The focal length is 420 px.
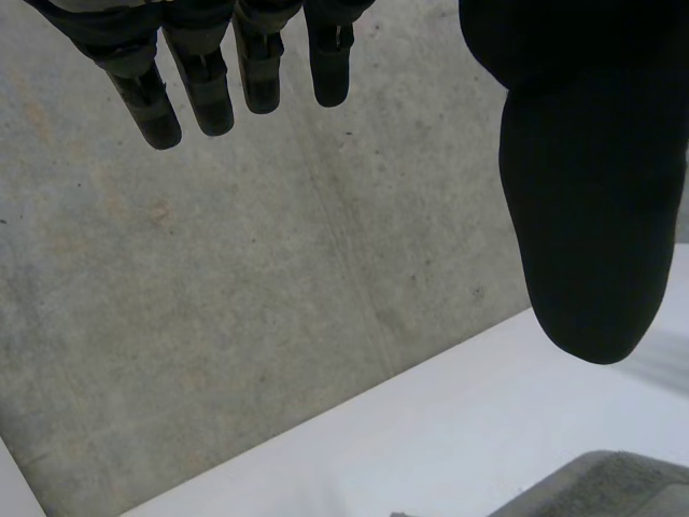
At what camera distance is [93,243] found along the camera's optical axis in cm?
61.4

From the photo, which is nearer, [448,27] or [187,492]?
[187,492]

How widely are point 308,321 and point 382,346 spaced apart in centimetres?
14.4

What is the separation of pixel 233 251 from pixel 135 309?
0.556 ft

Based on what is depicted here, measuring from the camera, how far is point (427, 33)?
2.401ft

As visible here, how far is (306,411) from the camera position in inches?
28.42

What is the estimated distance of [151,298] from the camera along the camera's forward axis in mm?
642

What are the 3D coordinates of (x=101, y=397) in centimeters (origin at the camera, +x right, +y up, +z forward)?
(-36.8, -20.5, 63.3)

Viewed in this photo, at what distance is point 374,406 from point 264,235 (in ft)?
1.082

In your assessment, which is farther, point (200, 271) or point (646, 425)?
point (200, 271)

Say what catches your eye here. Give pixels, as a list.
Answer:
- towel [614,485]

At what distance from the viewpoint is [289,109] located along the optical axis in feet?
2.220

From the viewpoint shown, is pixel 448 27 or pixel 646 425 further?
pixel 448 27

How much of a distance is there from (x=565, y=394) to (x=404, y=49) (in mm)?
600

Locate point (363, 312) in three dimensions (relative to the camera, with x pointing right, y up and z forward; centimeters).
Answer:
(3.1, -8.9, 73.9)

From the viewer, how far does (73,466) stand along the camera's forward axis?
0.629 metres

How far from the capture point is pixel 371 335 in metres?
0.747

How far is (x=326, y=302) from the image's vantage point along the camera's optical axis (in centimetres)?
71.9
